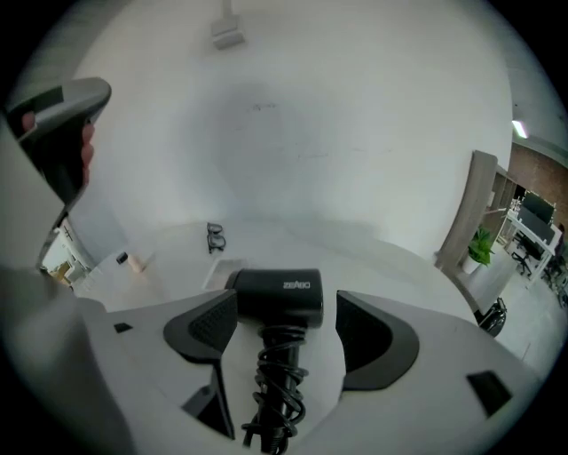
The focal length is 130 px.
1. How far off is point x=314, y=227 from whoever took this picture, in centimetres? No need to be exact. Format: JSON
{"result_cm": 44}
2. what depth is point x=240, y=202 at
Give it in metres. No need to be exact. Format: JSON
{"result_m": 0.42}
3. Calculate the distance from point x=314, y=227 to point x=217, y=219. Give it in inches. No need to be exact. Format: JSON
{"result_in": 13}
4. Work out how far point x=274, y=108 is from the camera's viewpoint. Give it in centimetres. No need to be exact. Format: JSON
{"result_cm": 28}
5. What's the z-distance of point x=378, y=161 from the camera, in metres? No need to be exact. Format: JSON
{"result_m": 0.34}
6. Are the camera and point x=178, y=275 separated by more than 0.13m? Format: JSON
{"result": true}
